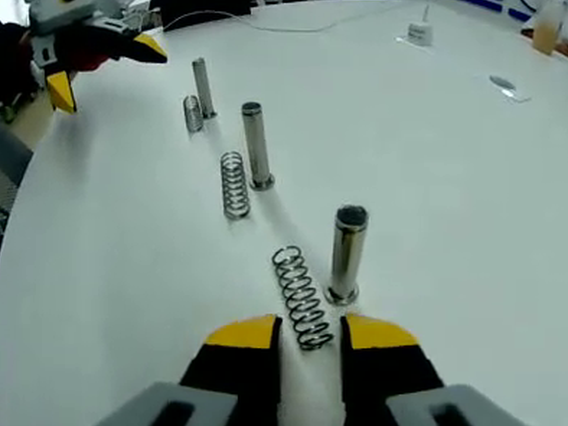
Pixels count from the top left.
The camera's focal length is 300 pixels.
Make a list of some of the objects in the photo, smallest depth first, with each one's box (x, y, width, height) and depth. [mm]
- silver metal cylinder: [326, 204, 43, 101], 100 mm
- metal spring: [271, 246, 62, 105], 124 mm
- silver metal cylinder: [242, 102, 32, 88], 193 mm
- metal spring: [221, 151, 28, 69], 209 mm
- silver metal cylinder: [193, 58, 23, 61], 237 mm
- metal spring: [183, 95, 20, 37], 263 mm

